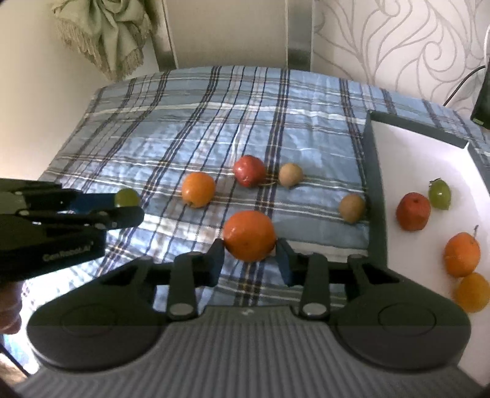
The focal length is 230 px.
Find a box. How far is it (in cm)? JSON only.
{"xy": [375, 184], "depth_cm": 17.7}
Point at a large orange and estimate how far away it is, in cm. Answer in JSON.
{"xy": [250, 236], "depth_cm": 13.6}
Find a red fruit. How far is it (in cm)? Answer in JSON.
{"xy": [250, 170], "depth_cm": 21.0}
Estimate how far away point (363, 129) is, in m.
0.260
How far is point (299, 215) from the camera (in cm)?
19.9
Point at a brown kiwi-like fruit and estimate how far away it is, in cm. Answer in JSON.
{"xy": [290, 174], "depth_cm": 21.3}
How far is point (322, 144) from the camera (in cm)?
26.4
